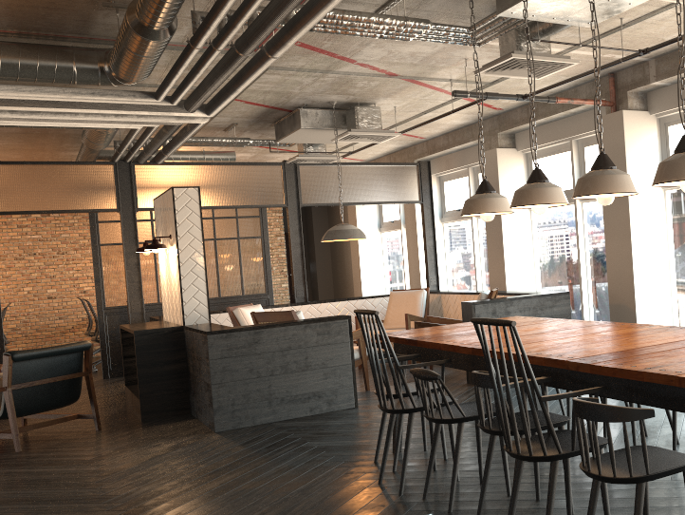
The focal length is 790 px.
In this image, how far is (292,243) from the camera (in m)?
11.6

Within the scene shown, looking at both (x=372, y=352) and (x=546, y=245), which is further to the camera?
(x=546, y=245)

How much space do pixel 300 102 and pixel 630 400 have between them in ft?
22.5

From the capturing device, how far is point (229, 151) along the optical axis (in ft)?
39.8

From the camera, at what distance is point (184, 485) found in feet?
17.8

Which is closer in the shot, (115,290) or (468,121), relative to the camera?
(468,121)

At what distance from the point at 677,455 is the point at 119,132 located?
30.9 feet

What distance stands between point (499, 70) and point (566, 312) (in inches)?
119

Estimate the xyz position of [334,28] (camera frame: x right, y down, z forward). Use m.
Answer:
(-0.04, -1.54, 5.65)

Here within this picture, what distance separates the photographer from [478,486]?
14.4 feet

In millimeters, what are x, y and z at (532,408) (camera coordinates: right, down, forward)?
(732, 599, 3067)

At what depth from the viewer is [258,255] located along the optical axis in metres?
12.5

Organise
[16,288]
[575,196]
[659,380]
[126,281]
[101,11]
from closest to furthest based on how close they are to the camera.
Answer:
[659,380]
[575,196]
[101,11]
[126,281]
[16,288]

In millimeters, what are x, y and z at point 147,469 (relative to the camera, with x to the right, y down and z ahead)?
(-1237, 1437, 5996)

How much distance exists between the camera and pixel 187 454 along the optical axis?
20.7 ft

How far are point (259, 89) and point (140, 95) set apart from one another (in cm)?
170

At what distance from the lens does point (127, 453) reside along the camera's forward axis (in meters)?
6.65

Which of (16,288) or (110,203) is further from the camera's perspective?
(16,288)

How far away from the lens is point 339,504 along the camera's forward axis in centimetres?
448

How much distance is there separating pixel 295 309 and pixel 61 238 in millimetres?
6093

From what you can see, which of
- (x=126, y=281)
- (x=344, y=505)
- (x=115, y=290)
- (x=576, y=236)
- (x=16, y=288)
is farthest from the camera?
(x=16, y=288)

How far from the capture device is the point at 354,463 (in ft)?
17.5

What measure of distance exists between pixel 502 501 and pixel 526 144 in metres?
6.94
